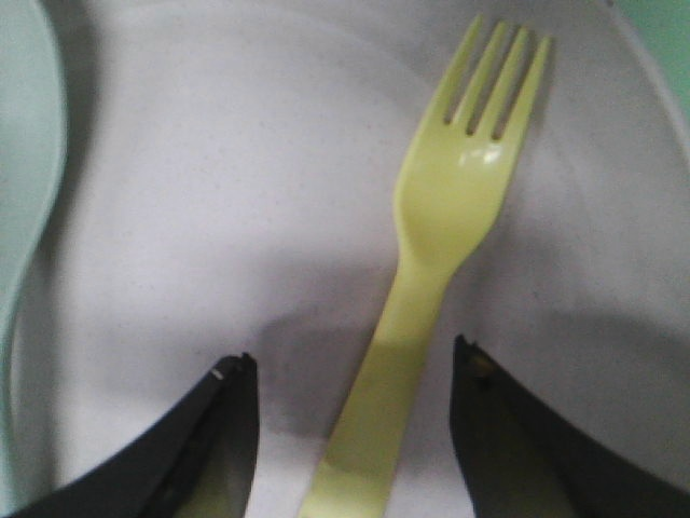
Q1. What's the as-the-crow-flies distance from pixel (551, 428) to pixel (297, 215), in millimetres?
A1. 78 millimetres

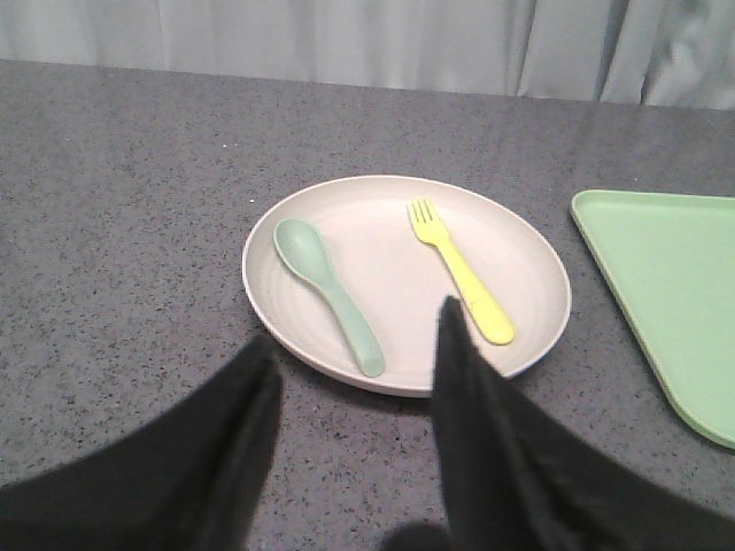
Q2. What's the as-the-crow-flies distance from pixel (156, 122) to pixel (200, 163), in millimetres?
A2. 99 millimetres

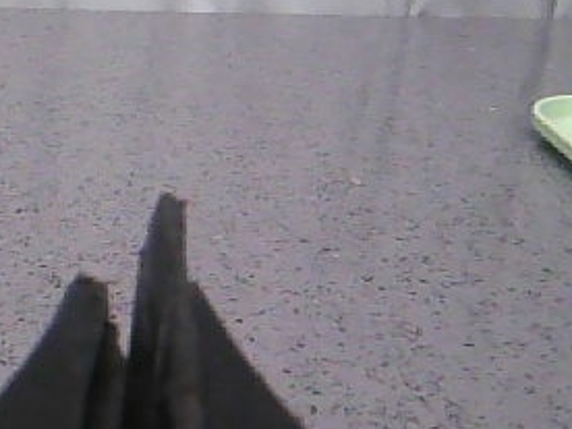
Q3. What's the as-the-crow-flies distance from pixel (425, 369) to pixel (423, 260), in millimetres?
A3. 76 millimetres

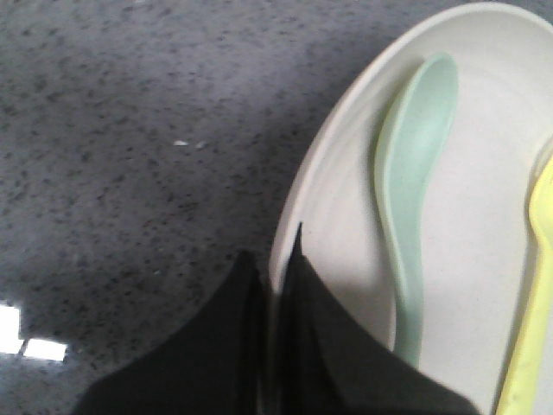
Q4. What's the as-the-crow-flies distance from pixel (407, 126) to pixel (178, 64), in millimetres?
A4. 97 millimetres

